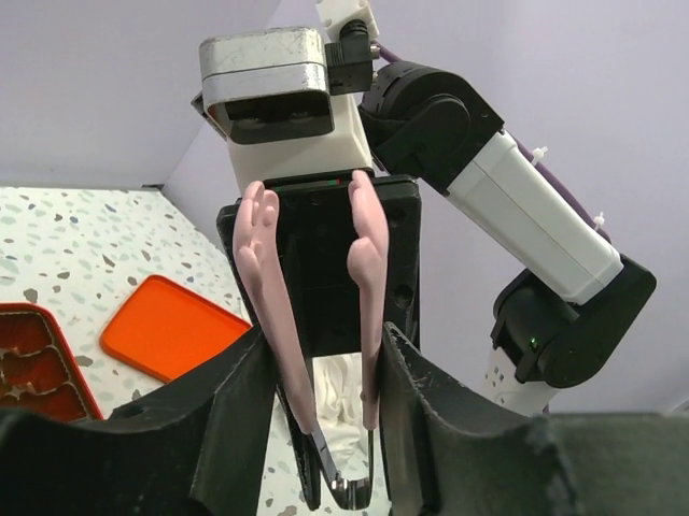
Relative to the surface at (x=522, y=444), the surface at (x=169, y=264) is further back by twenty-six inches.
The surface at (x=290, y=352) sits five inches from the camera.
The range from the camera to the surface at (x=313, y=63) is five inches.
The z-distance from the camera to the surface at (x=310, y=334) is eight inches.
